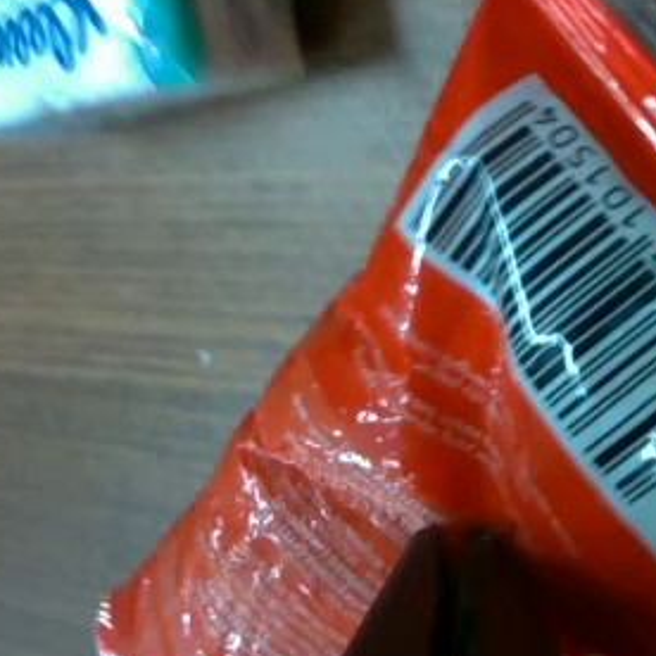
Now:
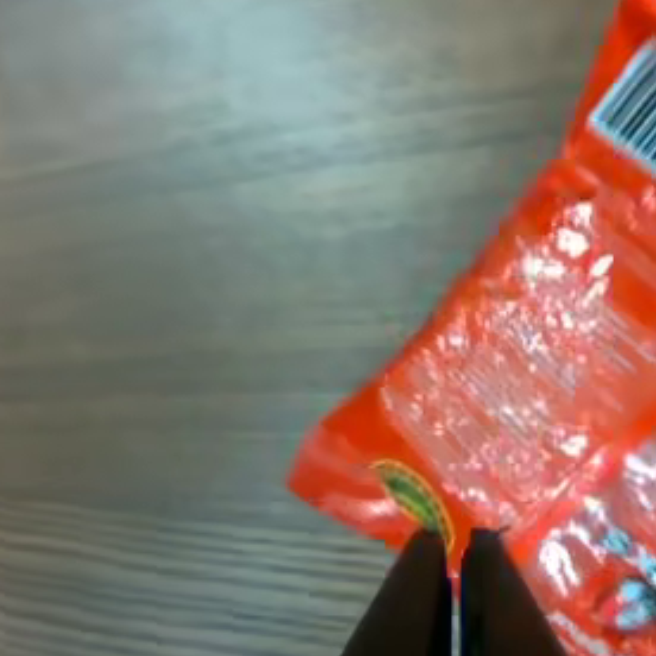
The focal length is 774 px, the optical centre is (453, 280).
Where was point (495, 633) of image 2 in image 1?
on the gripper
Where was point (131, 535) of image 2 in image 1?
out of view
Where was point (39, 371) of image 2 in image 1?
out of view
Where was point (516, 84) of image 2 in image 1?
out of view
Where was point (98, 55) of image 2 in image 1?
out of view
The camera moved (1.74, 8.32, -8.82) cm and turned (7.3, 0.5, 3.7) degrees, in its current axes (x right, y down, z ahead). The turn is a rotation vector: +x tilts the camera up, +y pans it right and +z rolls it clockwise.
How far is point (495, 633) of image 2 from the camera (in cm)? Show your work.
Match in image 1: it moves with the camera, so can't triangulate
Depth by eye ≈ 6.6 cm
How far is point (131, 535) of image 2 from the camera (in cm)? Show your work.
Match in image 1: out of view, so can't triangulate
Depth by eye ≈ 27.5 cm
